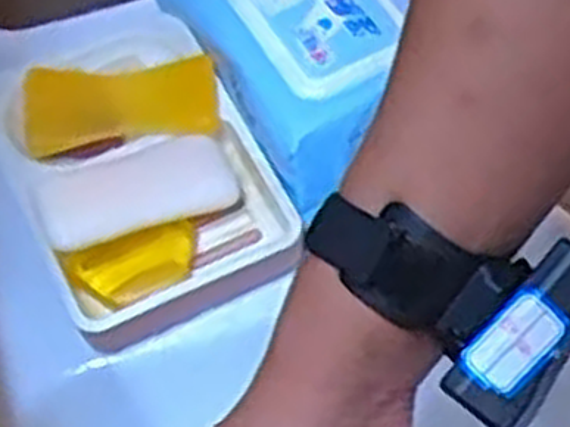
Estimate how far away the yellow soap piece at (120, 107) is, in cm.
63.0
